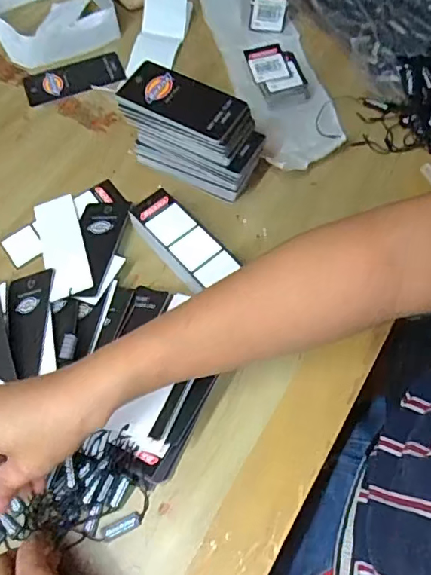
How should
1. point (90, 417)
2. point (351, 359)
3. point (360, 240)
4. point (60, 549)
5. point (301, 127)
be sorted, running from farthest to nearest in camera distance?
point (301, 127) > point (351, 359) > point (60, 549) > point (360, 240) > point (90, 417)

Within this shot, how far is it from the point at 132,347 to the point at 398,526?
0.193 meters

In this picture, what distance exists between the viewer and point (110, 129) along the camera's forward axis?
54.1cm

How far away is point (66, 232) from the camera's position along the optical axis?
18.64 inches

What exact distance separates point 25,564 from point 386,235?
0.945ft

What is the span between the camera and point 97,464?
14.47 inches

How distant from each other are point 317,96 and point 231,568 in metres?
0.442

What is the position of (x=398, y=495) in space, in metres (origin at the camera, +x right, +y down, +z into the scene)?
(0.117, 0.134, 0.329)

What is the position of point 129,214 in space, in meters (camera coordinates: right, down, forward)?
(-0.076, -0.064, 0.459)

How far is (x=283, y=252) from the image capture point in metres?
0.313

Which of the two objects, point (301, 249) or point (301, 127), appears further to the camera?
point (301, 127)

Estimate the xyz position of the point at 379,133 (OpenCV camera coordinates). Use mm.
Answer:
(162, -152, 521)

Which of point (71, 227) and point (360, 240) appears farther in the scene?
point (71, 227)

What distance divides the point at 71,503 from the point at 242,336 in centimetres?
18.5

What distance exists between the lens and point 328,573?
40.9cm

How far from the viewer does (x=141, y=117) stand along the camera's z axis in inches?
18.08

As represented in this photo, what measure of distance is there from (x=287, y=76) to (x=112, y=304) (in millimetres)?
284

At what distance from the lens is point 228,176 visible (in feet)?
1.500

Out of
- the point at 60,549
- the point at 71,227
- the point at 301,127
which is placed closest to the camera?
the point at 60,549

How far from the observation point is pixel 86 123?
54.8cm

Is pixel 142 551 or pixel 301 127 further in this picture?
pixel 301 127

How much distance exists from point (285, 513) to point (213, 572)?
6.4 centimetres

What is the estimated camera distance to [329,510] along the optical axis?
43.0 cm
